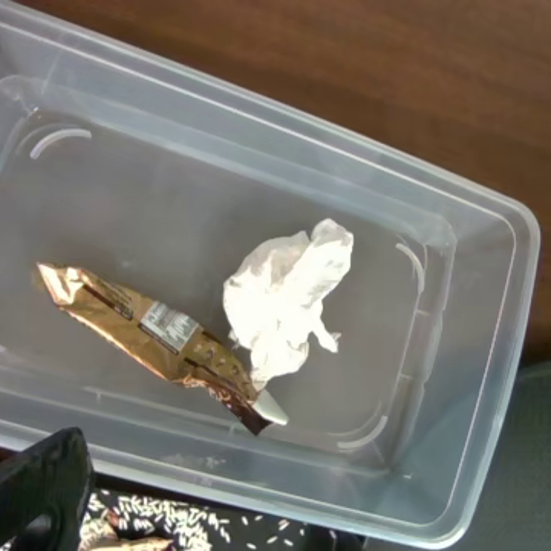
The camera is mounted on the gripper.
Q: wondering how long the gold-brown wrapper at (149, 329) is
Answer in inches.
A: 5.4 inches.
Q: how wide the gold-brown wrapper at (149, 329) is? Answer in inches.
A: 1.4 inches.
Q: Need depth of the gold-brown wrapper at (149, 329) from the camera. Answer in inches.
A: 11.6 inches.
